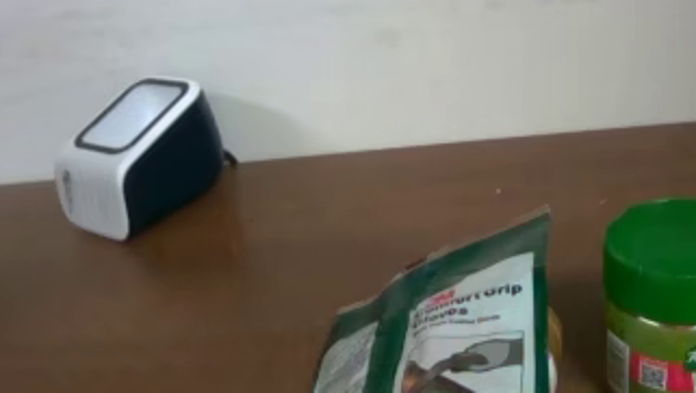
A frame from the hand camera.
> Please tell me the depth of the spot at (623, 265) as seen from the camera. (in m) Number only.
0.272
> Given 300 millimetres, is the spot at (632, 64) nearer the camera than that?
No
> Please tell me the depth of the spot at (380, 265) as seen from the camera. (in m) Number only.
0.463
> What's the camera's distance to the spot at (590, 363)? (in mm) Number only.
341
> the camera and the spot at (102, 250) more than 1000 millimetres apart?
No
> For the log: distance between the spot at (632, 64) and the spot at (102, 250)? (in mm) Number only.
445
